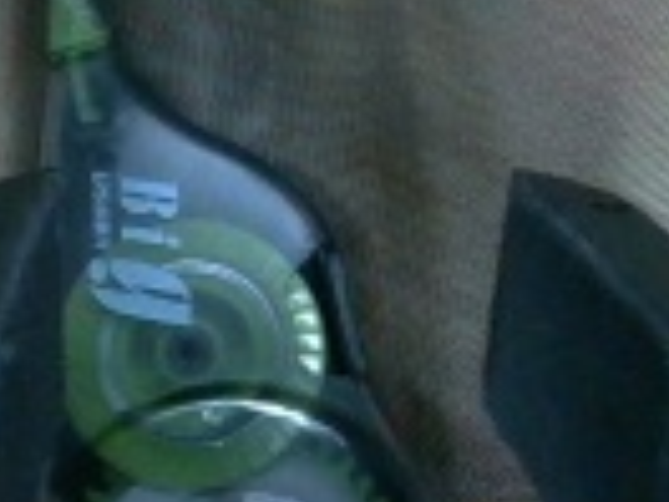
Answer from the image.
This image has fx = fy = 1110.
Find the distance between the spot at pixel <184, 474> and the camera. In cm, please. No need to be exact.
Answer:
11
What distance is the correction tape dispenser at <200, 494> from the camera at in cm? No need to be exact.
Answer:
11
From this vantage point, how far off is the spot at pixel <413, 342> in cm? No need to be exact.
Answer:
14
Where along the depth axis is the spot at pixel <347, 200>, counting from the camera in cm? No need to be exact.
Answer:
15
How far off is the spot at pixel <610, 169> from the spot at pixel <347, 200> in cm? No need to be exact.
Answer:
4
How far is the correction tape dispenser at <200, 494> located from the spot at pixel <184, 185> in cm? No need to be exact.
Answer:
3
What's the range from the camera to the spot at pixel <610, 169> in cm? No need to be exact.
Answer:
15
